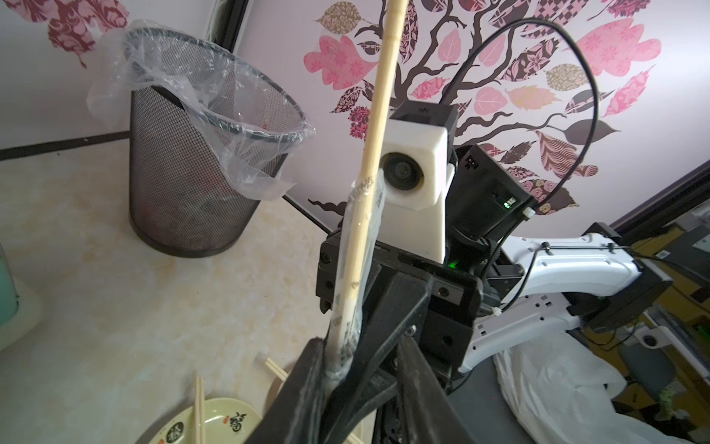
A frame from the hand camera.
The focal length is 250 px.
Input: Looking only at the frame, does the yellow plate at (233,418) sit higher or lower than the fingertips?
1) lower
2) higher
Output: 1
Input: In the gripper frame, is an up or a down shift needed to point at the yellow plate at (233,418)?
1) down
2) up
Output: 1
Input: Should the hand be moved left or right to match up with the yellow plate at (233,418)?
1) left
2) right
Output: 1
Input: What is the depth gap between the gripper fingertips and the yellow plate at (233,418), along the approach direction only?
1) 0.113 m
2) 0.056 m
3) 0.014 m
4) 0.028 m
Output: 1
